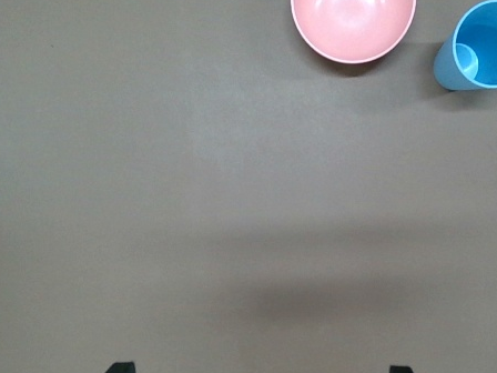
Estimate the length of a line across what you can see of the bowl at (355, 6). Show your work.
True span ≈ 13.6 cm
Edge pixels: (291, 6), (415, 6)
Span in the image = 415 - 291 = 124 px
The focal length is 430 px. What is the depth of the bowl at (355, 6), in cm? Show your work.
Distance = focal length × true span / span in the image = 430 × 13.6 / 124 = 47.2 cm
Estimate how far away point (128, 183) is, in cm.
54.2
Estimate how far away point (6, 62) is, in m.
0.52
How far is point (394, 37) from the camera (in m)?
0.48
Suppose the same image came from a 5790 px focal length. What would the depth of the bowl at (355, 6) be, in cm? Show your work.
Distance = focal length × true span / span in the image = 5790 × 13.6 / 124 = 635.0 cm
